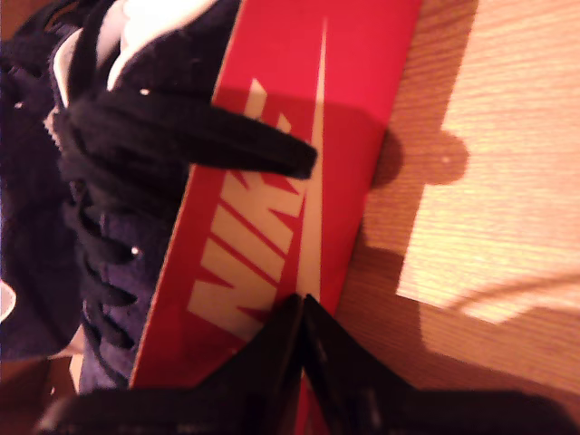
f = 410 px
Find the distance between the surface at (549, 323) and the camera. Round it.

~12 centimetres.

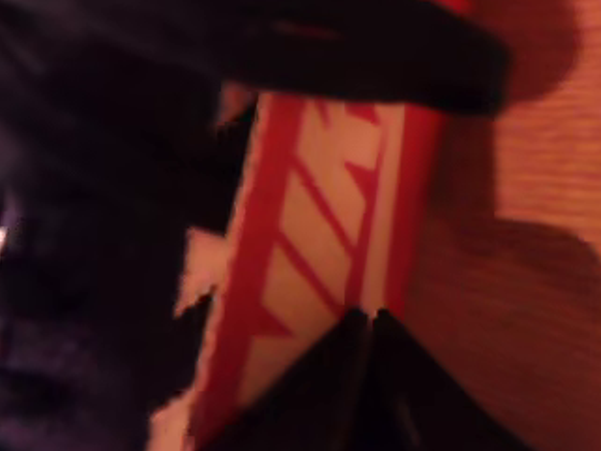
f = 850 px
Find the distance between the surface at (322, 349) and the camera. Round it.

~12 centimetres.

